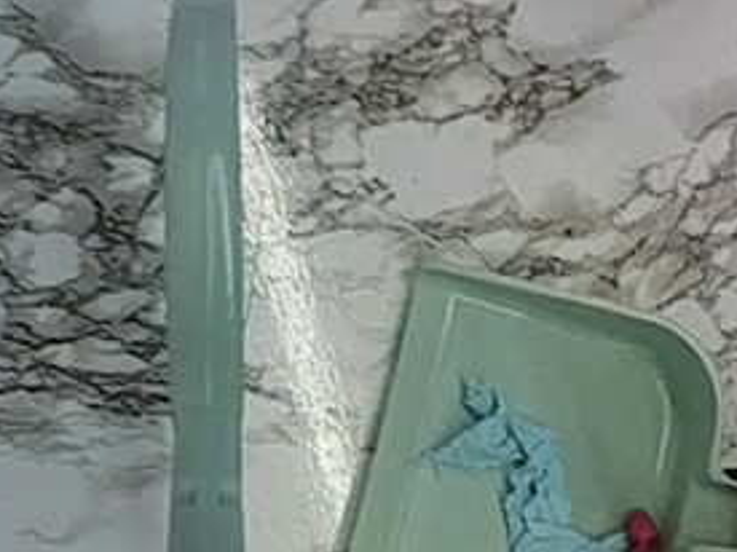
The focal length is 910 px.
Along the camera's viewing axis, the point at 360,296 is 0.355m out.
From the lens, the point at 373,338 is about 0.354m away.
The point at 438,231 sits 0.365m from the camera.
